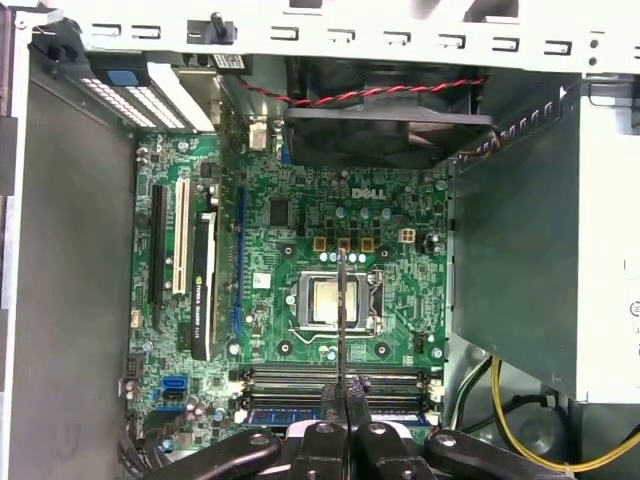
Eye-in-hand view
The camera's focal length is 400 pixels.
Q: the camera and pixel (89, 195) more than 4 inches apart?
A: yes
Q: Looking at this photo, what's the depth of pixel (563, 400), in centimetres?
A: around 32.1 centimetres
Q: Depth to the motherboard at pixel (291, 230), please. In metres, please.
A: around 0.309 metres
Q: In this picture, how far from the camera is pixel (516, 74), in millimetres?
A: around 191 millimetres
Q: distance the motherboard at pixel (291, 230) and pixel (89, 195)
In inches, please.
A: around 5.5 inches
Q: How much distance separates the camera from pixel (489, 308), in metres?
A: around 0.257 metres
